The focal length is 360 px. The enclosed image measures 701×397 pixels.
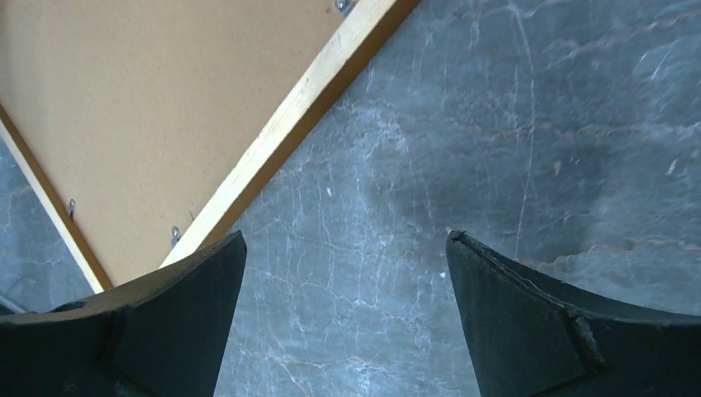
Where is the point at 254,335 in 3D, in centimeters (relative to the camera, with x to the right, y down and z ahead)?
(-6.9, 9.9, 26.0)

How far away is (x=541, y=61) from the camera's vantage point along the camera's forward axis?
0.508 feet

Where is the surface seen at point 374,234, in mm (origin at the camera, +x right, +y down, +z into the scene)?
(15, 20, 204)

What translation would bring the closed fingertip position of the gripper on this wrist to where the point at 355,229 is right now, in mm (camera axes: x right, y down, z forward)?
(6, 1, 59)

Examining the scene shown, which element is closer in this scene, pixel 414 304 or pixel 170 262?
pixel 414 304

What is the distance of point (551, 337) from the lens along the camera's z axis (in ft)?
0.240

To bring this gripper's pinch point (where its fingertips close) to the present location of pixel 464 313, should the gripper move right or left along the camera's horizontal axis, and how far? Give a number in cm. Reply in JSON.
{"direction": "right", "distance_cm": 4.3}

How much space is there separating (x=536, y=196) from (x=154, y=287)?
15.6 centimetres

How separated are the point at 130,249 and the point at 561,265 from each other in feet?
1.024

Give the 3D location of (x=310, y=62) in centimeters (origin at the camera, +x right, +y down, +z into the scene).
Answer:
(-2.1, -7.6, 19.8)

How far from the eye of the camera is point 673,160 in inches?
5.50

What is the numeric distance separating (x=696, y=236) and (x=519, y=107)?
0.085 meters

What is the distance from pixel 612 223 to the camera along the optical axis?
0.152 meters

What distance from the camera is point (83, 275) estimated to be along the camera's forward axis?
0.360 m

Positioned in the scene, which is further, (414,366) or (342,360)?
(342,360)

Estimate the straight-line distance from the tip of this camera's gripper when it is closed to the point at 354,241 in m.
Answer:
0.062

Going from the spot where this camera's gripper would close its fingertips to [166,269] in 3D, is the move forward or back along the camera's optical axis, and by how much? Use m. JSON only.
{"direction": "back", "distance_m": 0.048}

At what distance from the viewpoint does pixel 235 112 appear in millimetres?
227

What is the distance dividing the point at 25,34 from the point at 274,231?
309 millimetres

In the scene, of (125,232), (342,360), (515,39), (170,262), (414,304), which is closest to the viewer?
(515,39)

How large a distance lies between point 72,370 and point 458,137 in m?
0.164

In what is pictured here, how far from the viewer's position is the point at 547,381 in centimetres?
7.5

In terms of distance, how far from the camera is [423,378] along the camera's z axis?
20.4cm

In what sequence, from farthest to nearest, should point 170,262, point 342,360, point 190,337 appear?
point 170,262 → point 342,360 → point 190,337

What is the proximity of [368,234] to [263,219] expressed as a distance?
0.077 m

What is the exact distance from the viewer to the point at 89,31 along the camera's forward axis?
28.0 centimetres

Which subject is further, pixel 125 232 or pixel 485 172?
pixel 125 232
